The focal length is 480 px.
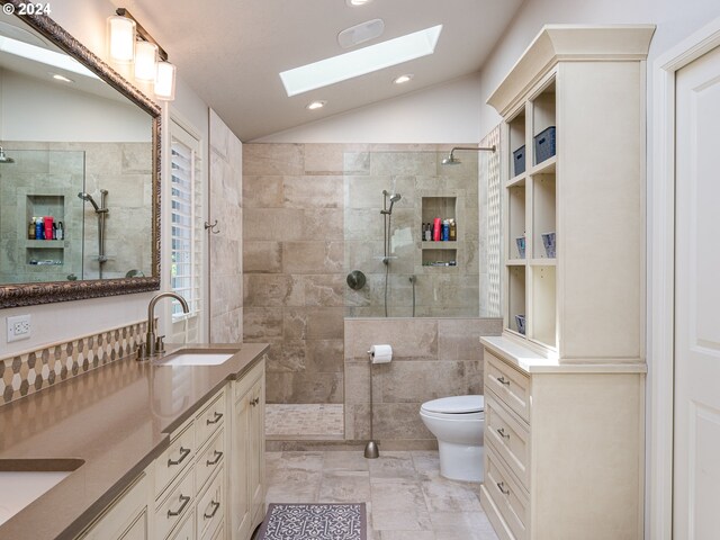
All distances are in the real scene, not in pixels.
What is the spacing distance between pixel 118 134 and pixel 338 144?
2.64 metres

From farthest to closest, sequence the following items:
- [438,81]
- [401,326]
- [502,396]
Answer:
[438,81], [401,326], [502,396]

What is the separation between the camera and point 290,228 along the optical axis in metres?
4.58

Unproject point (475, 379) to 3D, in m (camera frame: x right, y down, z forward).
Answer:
(0.86, 0.82, 3.56)

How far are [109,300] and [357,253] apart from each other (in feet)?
6.67

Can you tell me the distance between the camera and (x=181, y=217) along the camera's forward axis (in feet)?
9.93

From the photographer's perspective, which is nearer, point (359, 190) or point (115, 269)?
point (115, 269)

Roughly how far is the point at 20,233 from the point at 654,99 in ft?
7.43

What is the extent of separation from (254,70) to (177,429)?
2.43 m

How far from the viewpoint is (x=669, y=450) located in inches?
68.6

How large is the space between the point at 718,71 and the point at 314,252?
346 cm

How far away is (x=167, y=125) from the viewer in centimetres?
264

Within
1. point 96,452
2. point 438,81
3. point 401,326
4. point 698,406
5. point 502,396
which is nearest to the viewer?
point 96,452

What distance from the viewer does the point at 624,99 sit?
1.91 m

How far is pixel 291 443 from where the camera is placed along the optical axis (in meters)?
3.55

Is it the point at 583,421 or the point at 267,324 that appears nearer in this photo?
the point at 583,421

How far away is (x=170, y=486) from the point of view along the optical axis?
4.28ft

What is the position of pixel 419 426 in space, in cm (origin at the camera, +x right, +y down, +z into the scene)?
(44, 117, 355)

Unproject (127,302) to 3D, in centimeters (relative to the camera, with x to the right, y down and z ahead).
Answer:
(-109, 15, 222)

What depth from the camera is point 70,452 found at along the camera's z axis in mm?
1062

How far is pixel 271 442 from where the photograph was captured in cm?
354

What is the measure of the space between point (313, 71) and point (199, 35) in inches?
53.4

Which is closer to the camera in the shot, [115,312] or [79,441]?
[79,441]
